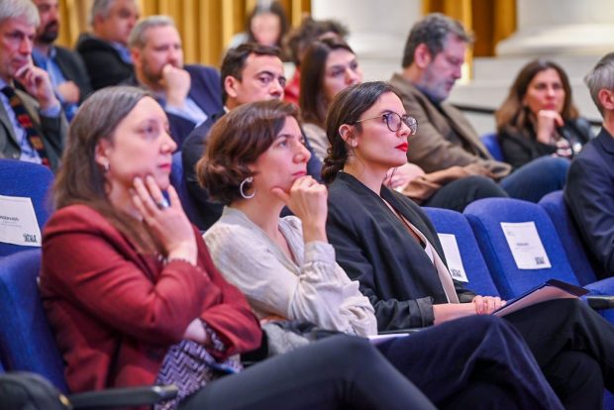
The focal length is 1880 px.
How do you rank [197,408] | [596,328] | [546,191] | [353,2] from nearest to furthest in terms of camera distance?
[197,408]
[596,328]
[546,191]
[353,2]

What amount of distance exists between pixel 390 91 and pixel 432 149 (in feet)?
8.16

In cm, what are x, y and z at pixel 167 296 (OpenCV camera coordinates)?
(-25, 16, 337)

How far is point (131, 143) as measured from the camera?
12.0 ft

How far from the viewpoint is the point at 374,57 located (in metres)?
10.3

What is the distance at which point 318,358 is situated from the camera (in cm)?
344

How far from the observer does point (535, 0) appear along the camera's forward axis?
10.1 metres

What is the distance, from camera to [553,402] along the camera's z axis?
3997 millimetres

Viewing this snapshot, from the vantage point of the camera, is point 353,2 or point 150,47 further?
point 353,2

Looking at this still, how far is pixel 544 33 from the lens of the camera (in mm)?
10007

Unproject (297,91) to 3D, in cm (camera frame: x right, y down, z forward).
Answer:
(-4, -48, 798)

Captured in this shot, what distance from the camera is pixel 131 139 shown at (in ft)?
12.0

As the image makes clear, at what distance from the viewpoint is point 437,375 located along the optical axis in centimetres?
397

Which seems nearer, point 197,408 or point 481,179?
point 197,408

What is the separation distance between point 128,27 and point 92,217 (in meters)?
6.01

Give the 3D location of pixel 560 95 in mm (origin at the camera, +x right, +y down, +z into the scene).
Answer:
(1138, -492, 8471)

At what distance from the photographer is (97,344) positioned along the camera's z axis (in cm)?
342

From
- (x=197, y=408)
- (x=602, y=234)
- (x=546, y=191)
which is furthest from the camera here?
(x=546, y=191)

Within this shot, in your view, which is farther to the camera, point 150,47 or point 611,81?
point 150,47

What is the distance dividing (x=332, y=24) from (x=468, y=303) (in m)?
4.23

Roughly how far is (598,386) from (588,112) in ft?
17.0

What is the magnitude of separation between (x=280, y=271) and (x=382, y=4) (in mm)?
6418

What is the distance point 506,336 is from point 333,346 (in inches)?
24.6
